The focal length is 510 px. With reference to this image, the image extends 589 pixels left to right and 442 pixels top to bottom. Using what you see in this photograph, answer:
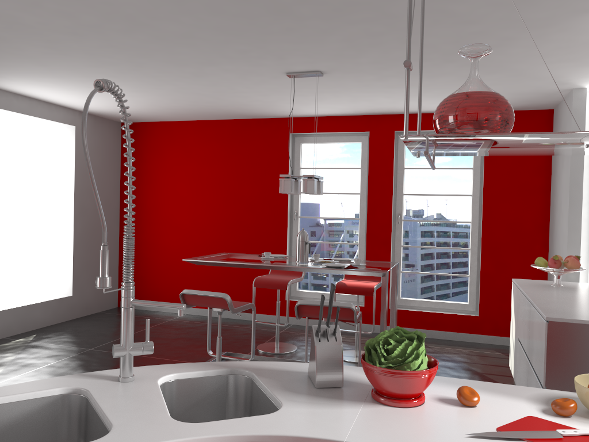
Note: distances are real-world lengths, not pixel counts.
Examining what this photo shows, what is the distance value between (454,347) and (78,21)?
4.65 meters

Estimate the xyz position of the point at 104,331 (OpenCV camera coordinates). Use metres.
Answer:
(-2.16, 1.26, 5.82)

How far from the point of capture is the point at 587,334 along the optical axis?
2.77 m

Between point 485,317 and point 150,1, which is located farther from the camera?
point 485,317

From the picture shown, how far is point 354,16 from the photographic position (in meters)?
3.05

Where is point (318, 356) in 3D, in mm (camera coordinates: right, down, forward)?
(77, 425, 1602)

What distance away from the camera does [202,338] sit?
5.62 metres

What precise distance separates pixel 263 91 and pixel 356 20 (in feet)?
6.70

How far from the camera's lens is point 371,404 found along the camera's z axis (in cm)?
147

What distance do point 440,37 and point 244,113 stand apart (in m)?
3.28

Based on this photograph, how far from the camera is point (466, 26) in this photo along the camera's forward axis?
10.3ft

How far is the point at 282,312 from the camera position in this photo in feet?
21.2

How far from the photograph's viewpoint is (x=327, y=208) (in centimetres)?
640

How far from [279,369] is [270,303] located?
4782 millimetres

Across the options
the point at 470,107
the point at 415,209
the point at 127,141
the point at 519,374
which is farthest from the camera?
the point at 415,209

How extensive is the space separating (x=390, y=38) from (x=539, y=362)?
224 cm

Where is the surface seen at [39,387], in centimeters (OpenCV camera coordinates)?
(-77, 50, 154)

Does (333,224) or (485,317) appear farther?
(333,224)

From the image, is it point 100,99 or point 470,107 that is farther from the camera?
point 100,99

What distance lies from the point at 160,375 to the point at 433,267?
482cm

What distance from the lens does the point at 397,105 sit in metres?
5.50

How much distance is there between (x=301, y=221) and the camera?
6507mm

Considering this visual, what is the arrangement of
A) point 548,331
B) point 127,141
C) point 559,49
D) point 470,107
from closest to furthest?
point 470,107, point 127,141, point 548,331, point 559,49
